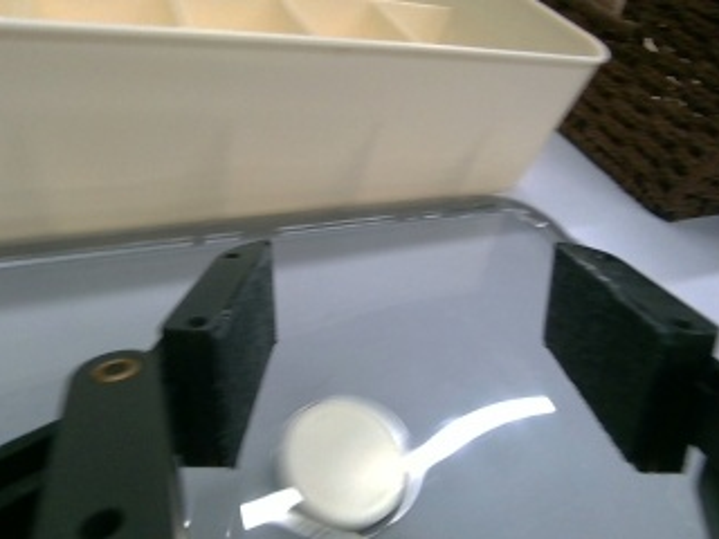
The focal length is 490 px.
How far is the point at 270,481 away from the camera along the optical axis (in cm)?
12.8

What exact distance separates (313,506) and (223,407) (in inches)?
2.58

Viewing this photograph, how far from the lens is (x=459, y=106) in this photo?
7.65 inches

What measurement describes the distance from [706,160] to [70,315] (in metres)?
0.296

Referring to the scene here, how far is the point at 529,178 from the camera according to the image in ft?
0.913

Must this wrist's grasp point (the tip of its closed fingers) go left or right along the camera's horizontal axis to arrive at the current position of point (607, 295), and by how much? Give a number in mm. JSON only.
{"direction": "right", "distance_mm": 32}

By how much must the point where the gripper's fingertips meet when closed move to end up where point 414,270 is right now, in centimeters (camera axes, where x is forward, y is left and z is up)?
(8.8, -1.2, 0.6)

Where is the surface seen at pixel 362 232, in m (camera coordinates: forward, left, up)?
(0.209, -0.002, 0.016)

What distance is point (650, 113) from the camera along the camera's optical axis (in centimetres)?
27.4

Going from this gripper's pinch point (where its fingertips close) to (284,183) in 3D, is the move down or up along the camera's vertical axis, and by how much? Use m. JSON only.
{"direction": "up", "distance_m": 0.040}

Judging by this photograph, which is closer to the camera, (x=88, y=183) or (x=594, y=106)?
(x=88, y=183)

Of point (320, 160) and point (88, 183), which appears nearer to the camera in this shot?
point (88, 183)

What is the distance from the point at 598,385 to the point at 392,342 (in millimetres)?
90

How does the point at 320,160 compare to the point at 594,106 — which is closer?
the point at 320,160

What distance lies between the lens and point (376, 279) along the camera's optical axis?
19.2 centimetres

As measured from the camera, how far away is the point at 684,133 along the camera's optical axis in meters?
0.259

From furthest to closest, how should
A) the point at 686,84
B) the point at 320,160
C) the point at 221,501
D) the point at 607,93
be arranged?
the point at 607,93
the point at 686,84
the point at 320,160
the point at 221,501

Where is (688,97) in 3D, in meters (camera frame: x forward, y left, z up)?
(0.257, -0.176, 0.092)

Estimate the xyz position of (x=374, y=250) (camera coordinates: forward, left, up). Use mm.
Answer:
(203, -6, 8)

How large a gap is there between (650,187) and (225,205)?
239mm

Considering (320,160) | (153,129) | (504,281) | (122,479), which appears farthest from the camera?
(504,281)

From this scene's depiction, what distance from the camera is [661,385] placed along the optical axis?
7.2 centimetres

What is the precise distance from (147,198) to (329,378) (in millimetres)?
90

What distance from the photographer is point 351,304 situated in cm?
18.0

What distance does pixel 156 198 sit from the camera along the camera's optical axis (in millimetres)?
173

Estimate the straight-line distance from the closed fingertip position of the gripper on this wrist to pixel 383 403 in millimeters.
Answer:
54

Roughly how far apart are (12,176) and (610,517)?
206 mm
